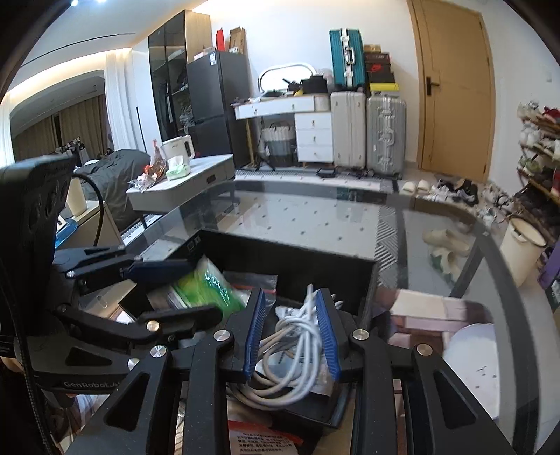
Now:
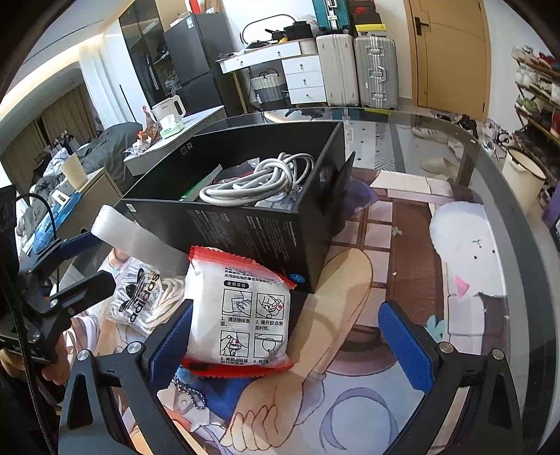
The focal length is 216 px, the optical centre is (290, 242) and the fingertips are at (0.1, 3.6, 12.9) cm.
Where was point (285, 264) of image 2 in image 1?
[299, 426]
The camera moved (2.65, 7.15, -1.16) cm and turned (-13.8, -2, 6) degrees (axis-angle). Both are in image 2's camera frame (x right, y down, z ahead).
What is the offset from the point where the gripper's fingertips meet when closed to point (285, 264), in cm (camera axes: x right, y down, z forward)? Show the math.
Same point in image 1: (299, 426)
Lens distortion: too large to triangulate
Estimated depth ≈ 12.5 cm
Right of the camera = (x - centre x) * depth / focal length = (285 - 290) * 12.5 / 216 = -0.3 cm
Down from the camera = (y - centre y) * depth / focal length = (264 - 242) * 12.5 / 216 = 1.3 cm
From the fingertips = (right, down, depth) - fingertips = (-0.3, 1.3, 12.5) - (0.1, 3.6, 12.9) = (-0.4, -2.3, -0.4) cm
If I closed now, would that point be between the fingertips? no
